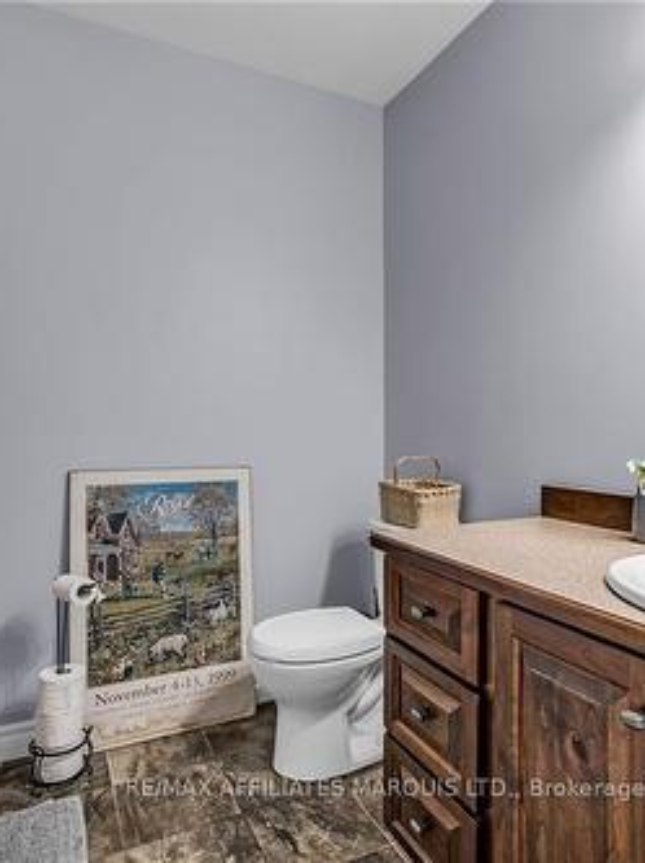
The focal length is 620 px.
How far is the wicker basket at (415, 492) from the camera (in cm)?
199.7
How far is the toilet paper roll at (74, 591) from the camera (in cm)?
195.1
